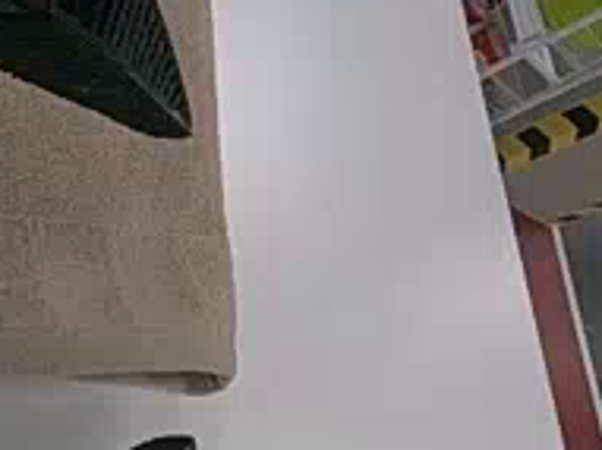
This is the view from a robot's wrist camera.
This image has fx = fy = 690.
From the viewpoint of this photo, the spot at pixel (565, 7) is 65.7 in away.
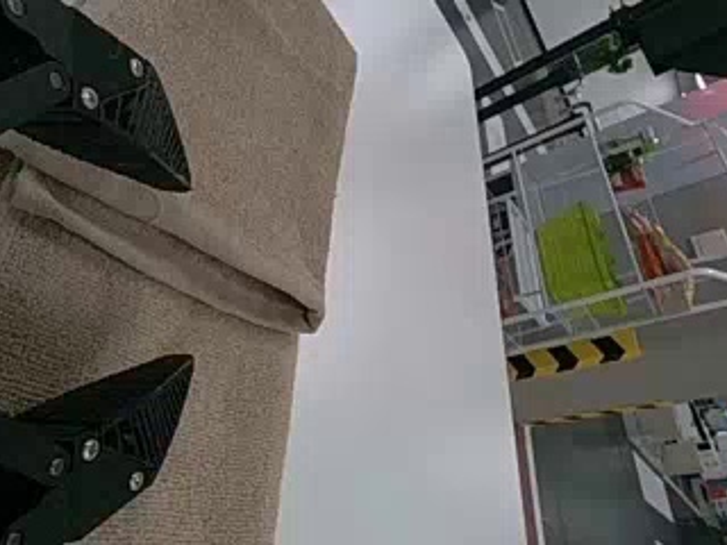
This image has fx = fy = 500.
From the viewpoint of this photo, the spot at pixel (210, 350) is 9.1 in away.
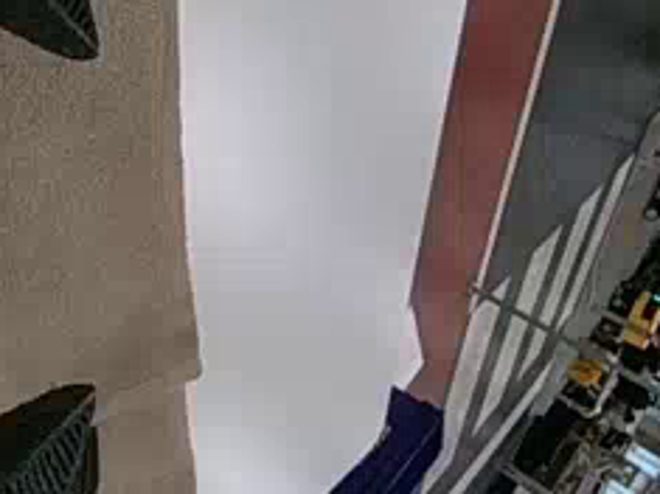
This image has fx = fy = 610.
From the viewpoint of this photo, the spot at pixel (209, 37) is 13.9 in away.
